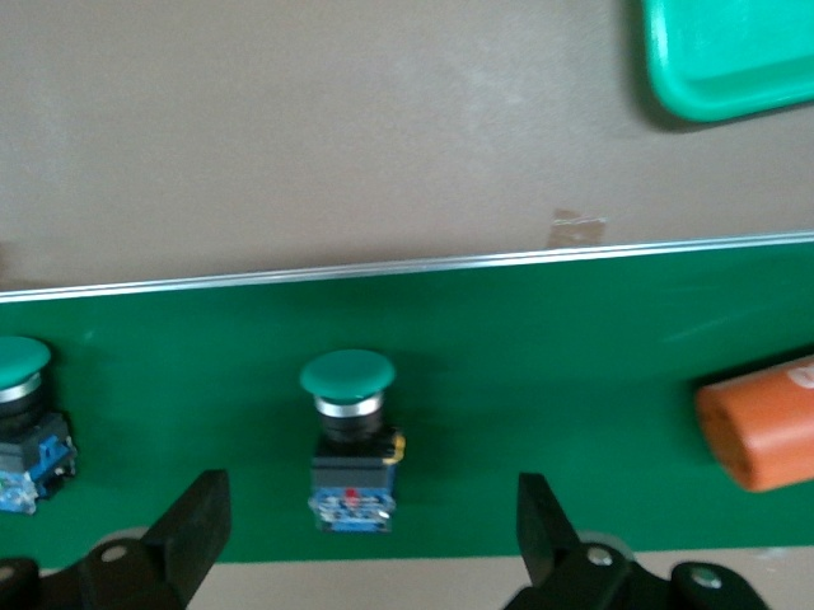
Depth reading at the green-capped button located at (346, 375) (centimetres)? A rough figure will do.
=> The green-capped button located at (346, 375) sits about 21 centimeters away.
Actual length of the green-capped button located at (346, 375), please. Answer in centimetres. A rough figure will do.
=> I'd say 4 centimeters.
